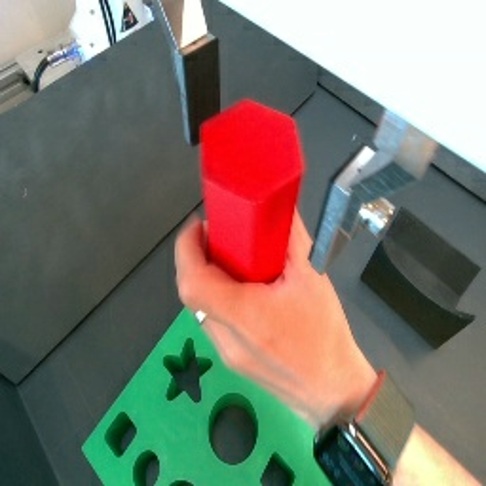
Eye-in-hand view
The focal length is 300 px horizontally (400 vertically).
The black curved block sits 42.9 cm from the camera.
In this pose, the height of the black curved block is 6.4 cm.
